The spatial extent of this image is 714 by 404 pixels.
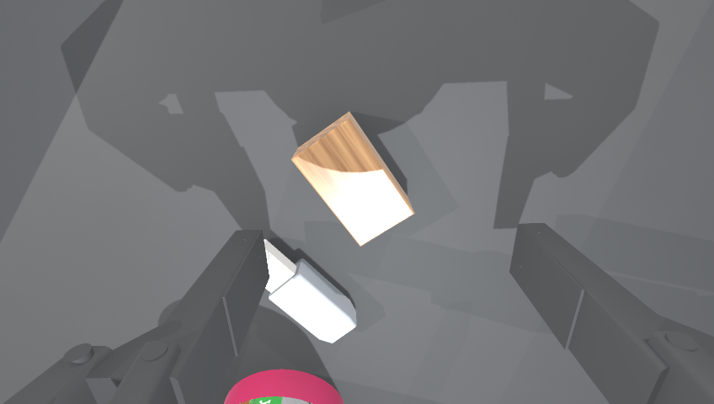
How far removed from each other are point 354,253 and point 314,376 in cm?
7.5

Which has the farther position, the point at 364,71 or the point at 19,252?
the point at 19,252

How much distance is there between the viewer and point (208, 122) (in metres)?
0.12

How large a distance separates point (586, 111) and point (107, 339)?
228 millimetres

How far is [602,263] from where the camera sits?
5.84 inches

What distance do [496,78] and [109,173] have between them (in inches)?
5.77

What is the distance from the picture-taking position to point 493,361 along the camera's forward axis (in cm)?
17.0

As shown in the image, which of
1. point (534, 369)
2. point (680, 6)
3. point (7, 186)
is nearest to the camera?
point (680, 6)

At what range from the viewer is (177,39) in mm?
111

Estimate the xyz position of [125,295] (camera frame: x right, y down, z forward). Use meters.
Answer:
(-0.103, 0.042, 0.151)

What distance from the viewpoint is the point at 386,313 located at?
15.7 cm

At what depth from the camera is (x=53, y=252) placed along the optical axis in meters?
0.14

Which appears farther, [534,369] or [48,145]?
[534,369]

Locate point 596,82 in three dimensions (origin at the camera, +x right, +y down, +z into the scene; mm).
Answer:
(84, -42, 118)

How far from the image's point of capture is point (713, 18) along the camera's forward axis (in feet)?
0.36

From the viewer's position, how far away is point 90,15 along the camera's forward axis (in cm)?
10.8

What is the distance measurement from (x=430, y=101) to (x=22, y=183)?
6.20 inches
